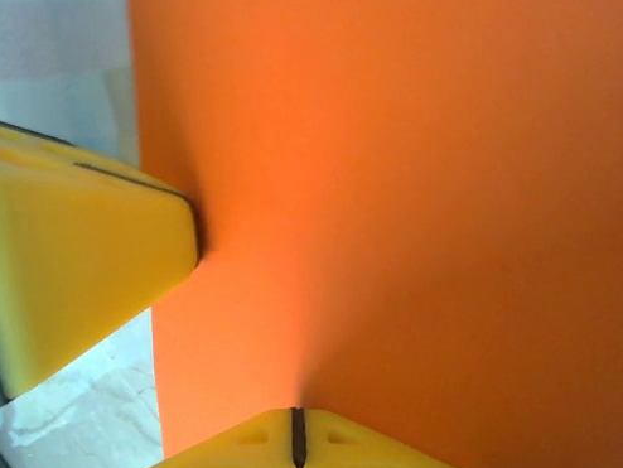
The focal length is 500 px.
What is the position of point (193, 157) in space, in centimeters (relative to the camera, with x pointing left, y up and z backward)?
(2.1, 1.4, -9.0)

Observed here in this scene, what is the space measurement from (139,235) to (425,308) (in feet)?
0.16

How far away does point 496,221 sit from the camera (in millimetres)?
57

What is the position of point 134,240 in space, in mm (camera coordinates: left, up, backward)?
(30, -1, -82)

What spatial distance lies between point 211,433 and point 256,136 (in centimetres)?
7.9

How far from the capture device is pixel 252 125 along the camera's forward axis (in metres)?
0.08

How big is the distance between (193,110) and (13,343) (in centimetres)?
4.7

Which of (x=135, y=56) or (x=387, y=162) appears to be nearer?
(x=387, y=162)

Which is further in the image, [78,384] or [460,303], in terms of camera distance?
[78,384]

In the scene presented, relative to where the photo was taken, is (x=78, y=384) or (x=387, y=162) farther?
(x=78, y=384)

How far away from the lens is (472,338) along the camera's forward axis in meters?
0.06

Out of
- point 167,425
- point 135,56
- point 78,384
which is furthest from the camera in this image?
point 78,384

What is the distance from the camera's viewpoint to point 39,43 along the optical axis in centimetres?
11.9

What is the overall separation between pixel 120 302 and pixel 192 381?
1.76 inches

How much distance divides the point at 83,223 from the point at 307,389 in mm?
47

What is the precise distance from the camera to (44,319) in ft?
0.23

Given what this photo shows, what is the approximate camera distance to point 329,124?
67mm

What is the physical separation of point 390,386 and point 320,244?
24mm

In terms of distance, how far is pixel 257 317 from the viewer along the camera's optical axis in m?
0.09

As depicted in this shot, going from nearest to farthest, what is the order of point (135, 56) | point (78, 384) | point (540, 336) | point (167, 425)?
1. point (540, 336)
2. point (135, 56)
3. point (167, 425)
4. point (78, 384)

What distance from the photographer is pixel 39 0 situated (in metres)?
0.11

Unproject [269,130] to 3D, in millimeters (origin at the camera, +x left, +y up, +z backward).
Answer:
(6, 15, -75)

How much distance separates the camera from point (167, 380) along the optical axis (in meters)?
0.13
